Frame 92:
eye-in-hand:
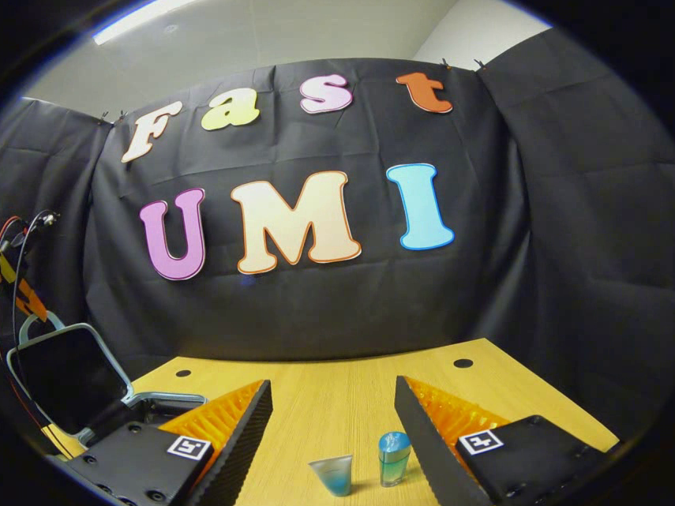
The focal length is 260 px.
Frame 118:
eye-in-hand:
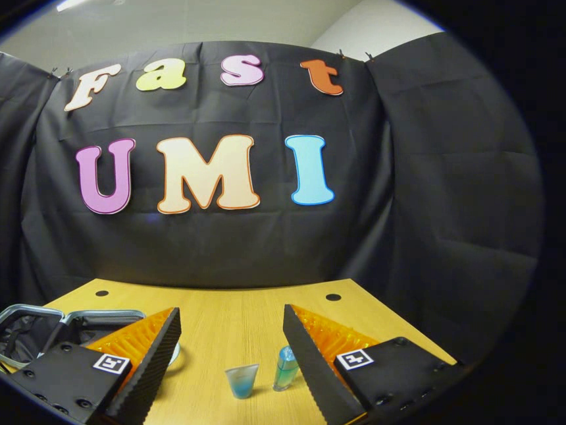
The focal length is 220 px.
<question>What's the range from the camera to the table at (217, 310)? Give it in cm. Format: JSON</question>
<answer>{"value_cm": 62.1}</answer>
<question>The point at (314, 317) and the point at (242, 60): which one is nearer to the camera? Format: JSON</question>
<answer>{"value": "point at (314, 317)"}</answer>
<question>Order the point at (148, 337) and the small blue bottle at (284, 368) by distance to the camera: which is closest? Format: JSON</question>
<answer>{"value": "point at (148, 337)"}</answer>
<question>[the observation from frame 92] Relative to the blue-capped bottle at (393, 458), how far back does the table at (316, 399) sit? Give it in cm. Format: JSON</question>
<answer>{"value_cm": 34.1}</answer>
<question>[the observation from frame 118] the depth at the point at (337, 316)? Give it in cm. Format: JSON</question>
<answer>{"value_cm": 61.6}</answer>
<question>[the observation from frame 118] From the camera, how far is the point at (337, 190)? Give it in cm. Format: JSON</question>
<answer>{"value_cm": 88.7}</answer>
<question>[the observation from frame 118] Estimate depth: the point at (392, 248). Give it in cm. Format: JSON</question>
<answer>{"value_cm": 98.7}</answer>
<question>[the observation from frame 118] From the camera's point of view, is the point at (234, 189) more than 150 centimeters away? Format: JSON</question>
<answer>{"value": false}</answer>
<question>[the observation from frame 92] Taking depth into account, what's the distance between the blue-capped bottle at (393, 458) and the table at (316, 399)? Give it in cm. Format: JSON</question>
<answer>{"value_cm": 39.1}</answer>
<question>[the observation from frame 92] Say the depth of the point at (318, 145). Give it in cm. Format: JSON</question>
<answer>{"value_cm": 82.4}</answer>
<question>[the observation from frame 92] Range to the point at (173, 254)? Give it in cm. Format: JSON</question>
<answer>{"value_cm": 76.3}</answer>
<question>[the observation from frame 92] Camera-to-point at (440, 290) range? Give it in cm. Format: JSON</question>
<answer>{"value_cm": 77.2}</answer>
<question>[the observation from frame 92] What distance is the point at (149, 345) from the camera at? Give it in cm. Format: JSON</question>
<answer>{"value_cm": 75.7}</answer>
